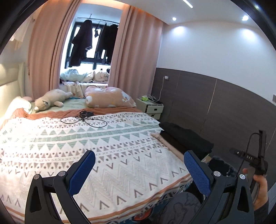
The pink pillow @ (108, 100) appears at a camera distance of 1231 millimetres.
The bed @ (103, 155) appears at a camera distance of 546 millimetres.
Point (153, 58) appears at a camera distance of 1860 millimetres.
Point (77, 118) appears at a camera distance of 888 millimetres.
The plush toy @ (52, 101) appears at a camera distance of 969 millimetres.
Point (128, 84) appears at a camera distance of 1827 millimetres.
